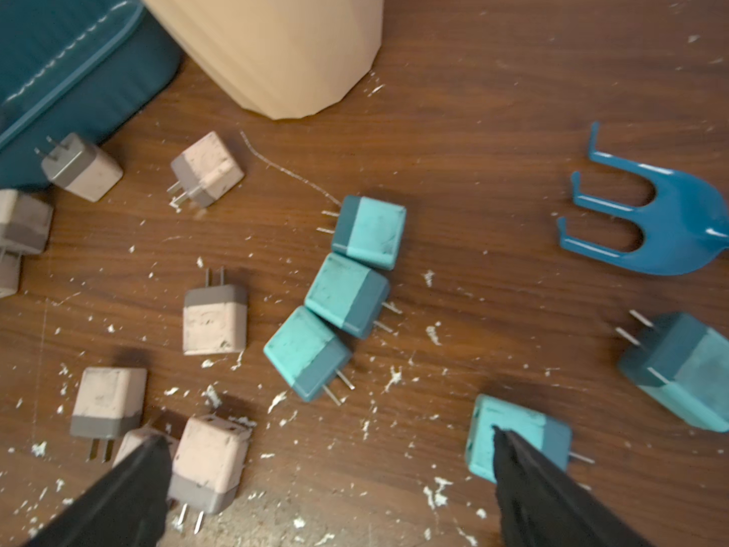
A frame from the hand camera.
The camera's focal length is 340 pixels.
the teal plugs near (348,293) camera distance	226 mm
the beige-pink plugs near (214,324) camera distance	243 mm
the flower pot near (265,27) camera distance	207 mm
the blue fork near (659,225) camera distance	216 mm
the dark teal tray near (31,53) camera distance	382 mm
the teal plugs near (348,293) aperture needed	48 mm
